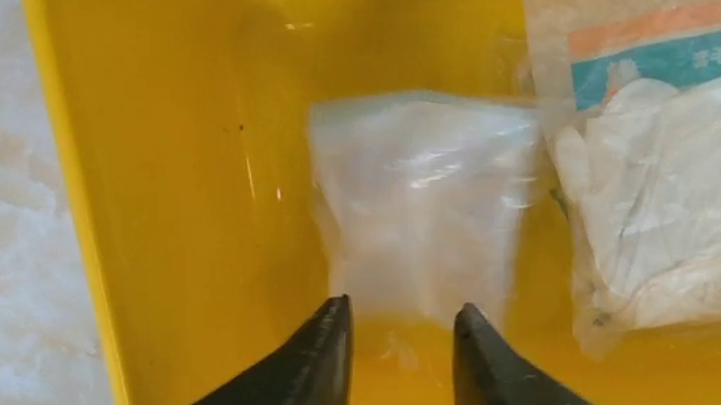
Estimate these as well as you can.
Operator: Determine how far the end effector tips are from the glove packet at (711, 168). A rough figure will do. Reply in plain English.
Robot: The distance from the fingertips to the glove packet at (711, 168) is 4 in.
